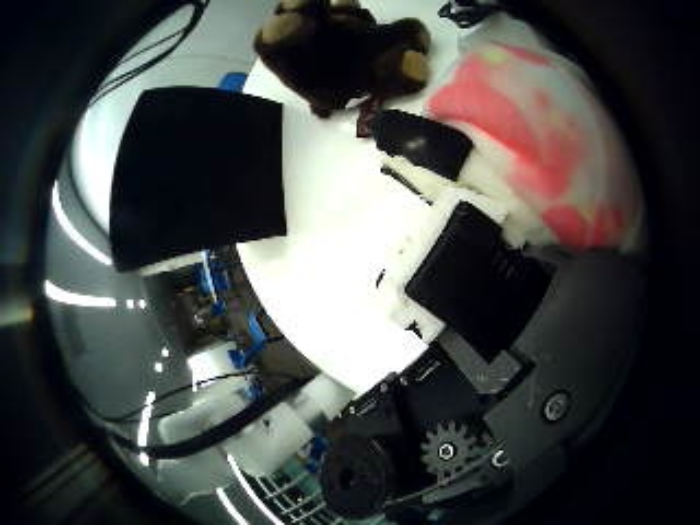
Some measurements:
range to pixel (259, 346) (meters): 1.52
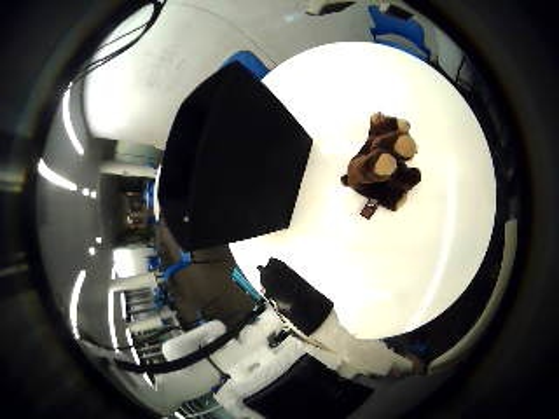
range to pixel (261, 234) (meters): 0.28
